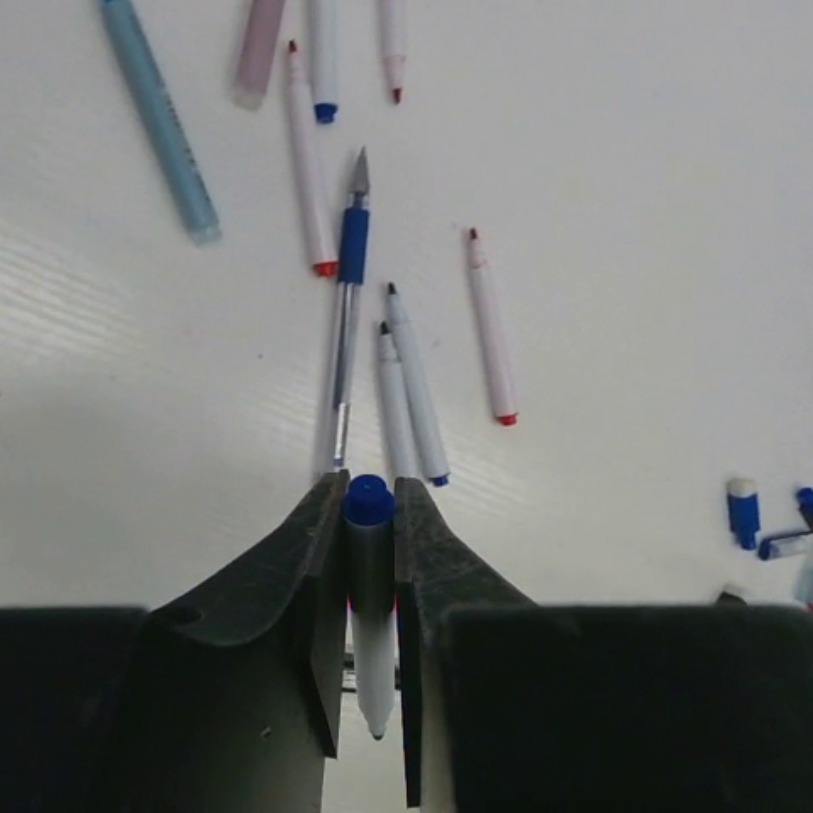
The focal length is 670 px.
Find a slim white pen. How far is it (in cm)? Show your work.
Location: (486, 304)
Edges: (474, 229), (508, 426)
Apparent size = √((508 - 474)² + (426 - 229)²) = 200 px
True size ≈ 8.8 cm
Distance from the camera = focal length · true size / apparent size = 670 · 8.8 / 200 = 29.5 cm
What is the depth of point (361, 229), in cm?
25.9
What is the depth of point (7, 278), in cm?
21.3
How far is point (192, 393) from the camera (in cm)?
24.1
